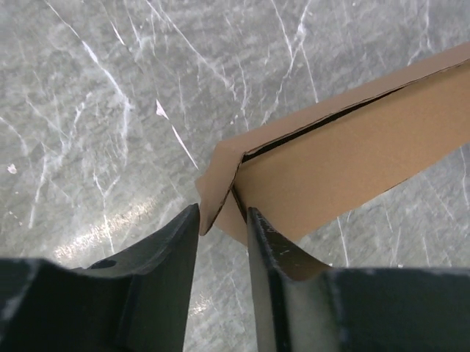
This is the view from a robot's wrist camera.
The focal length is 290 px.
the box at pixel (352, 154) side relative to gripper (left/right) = Right
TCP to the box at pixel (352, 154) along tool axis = 2.0 in
